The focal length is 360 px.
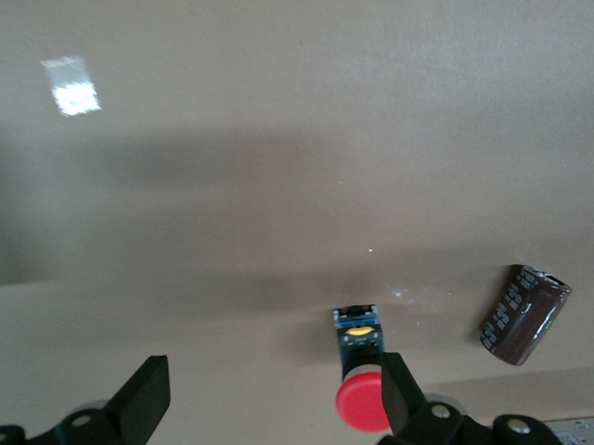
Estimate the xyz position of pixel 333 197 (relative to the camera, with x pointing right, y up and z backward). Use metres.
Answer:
(0.022, 0.019, -0.230)

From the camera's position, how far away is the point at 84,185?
23.2 centimetres

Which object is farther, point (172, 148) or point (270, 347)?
point (270, 347)

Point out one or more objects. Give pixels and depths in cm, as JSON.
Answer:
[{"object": "button", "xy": [362, 403], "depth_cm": 19.1}]

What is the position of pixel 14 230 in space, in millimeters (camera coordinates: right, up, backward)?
(-195, -3, -243)

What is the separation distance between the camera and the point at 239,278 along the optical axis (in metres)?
0.250

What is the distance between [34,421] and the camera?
295mm

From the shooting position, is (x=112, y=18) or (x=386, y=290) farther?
(x=386, y=290)

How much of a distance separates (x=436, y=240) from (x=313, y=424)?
178mm

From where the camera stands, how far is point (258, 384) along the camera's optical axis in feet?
0.913

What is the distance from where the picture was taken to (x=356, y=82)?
209mm

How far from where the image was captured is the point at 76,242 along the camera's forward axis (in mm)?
245

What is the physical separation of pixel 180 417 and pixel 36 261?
0.534ft

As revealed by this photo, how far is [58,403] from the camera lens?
0.289 metres

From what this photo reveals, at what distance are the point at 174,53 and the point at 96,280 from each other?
0.163 metres

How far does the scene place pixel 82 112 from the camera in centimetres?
21.8

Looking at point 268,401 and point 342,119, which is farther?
point 268,401

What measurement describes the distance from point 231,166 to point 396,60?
116mm
